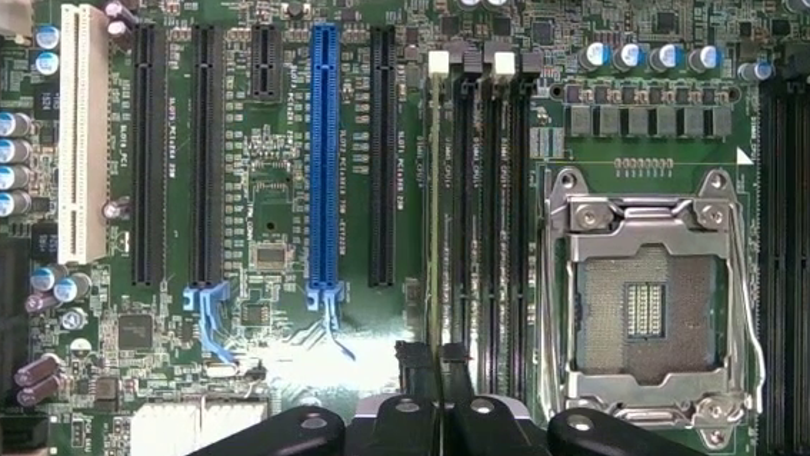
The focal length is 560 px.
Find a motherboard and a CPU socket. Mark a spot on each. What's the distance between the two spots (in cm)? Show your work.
Motherboard: at (313, 153), depth ≈ 20.0 cm
CPU socket: at (650, 342), depth ≈ 20.6 cm
Offset across the image ≈ 14.1 cm
Depth offset = 20.6 - 20.0 = 0.6 cm
Straight-line distance = √(offset across the image² + depth offset²) = √(14.1² + 0.6²) = 14.1 cm
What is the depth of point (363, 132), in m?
0.21
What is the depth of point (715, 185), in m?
0.21
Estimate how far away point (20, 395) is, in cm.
18.8
